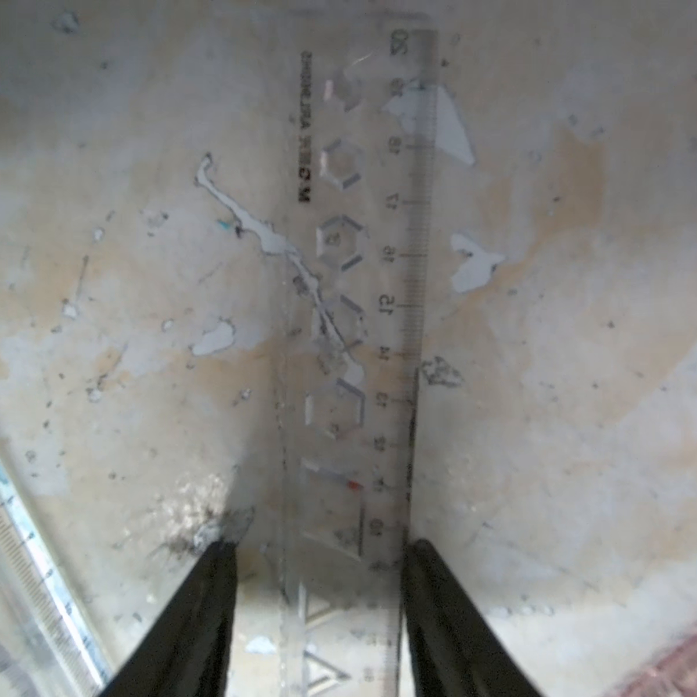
gripper-frame offset to the stencil ruler at 363,76 in centimeters? Return JSON. Count right and down and forward as positive. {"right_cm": 0.9, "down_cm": -9.7, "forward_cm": 3.0}
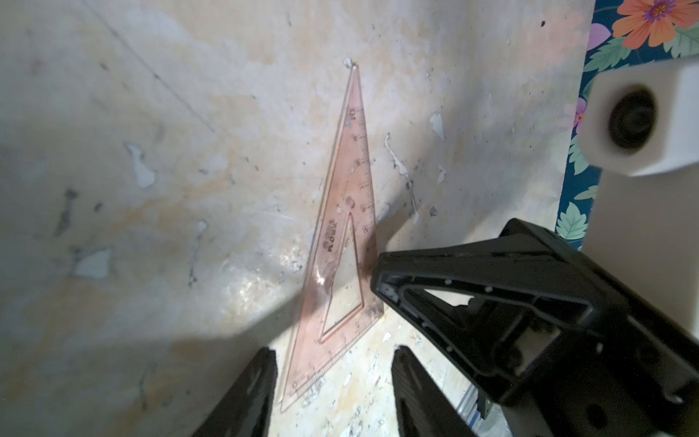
gripper-frame offset to the stencil ruler in centimeters? Return JSON. Positive means right and down and forward. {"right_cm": 0.2, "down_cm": -2.5, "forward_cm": 3.4}
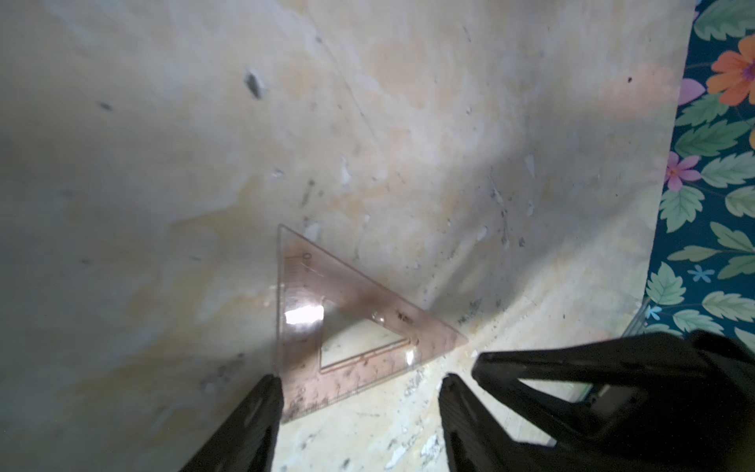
gripper-frame offset to the stencil ruler in centimeters? Return JSON. Positive means right and down and forward. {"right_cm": -1.9, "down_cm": -2.9, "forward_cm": 2.2}
